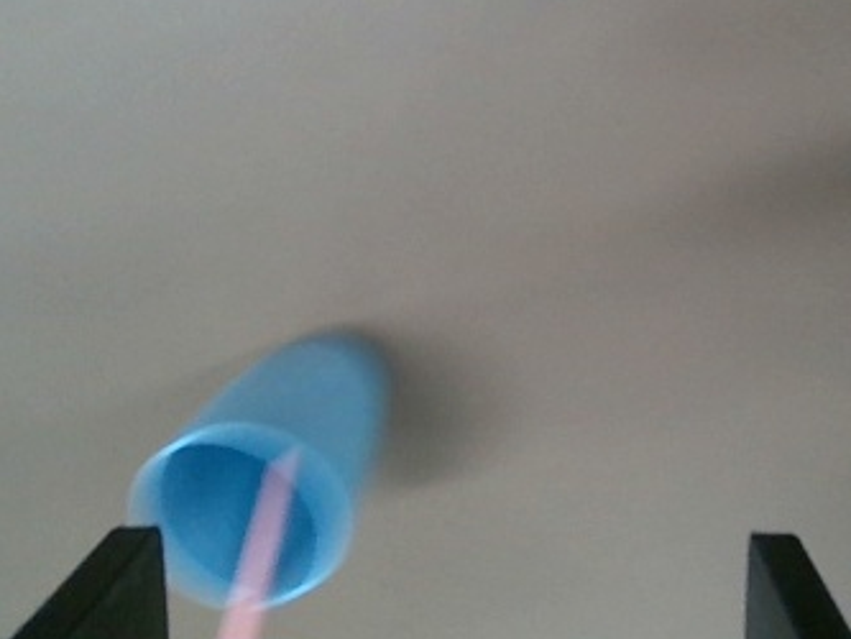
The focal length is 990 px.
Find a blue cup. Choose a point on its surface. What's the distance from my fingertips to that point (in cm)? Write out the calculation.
Where the fingertips would meet: at (467, 555), depth ≈ 16.4 cm
Blue cup: at (313, 397), depth ≈ 40.6 cm
Forward = object depth - fingertip depth = 40.6 - 16.4 = 24.2 cm
Right of the fingertips ≈ -7.9 cm
Down from the fingertips ≈ 2.3 cm
Total distance = √(forward² + right² + down²) = √(24.2² + (-7.9)² + 2.3²) = 25.6 cm
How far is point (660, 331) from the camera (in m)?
0.440
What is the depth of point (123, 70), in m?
0.430
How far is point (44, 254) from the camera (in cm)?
46.5
